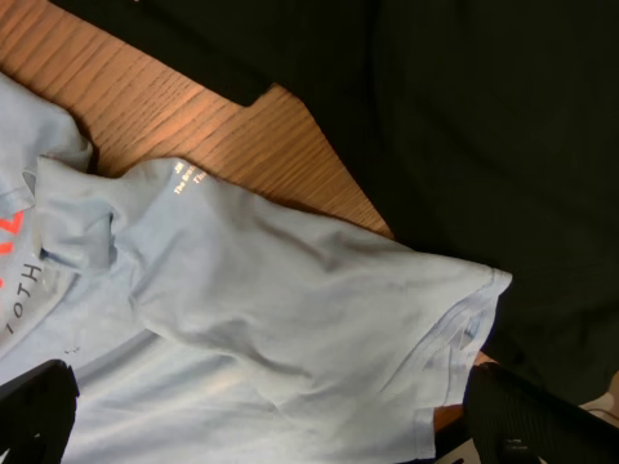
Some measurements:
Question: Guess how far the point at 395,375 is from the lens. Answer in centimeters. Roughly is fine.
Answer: I'd estimate 38 centimeters.

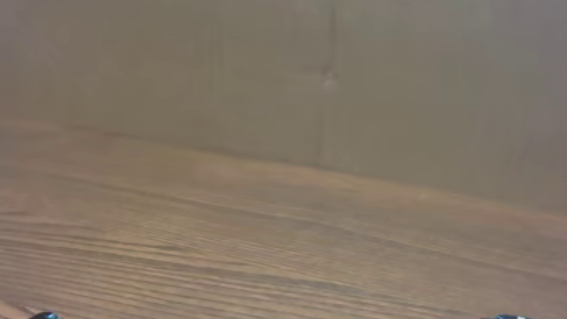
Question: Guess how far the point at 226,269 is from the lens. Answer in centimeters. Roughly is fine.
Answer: I'd estimate 41 centimeters.

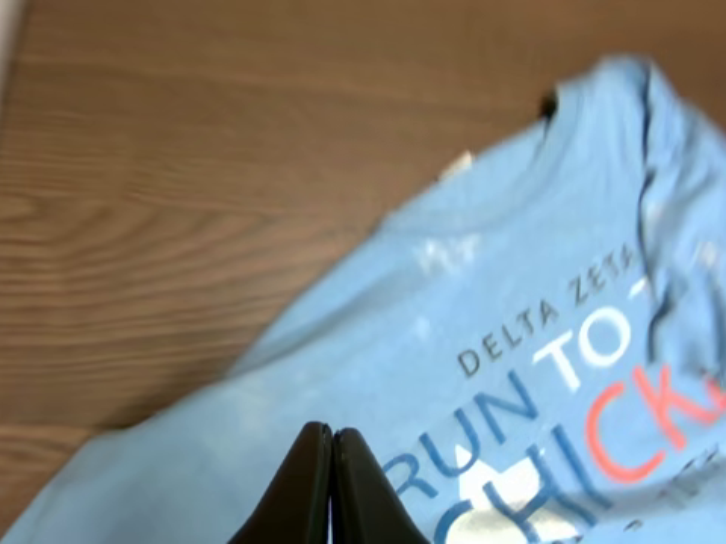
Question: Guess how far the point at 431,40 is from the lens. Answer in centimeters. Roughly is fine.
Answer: I'd estimate 35 centimeters.

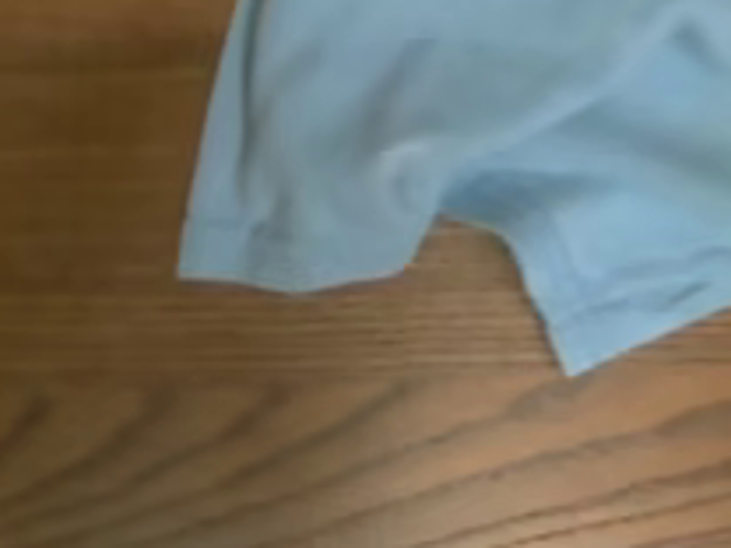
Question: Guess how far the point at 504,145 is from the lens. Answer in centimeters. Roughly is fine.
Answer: I'd estimate 29 centimeters.

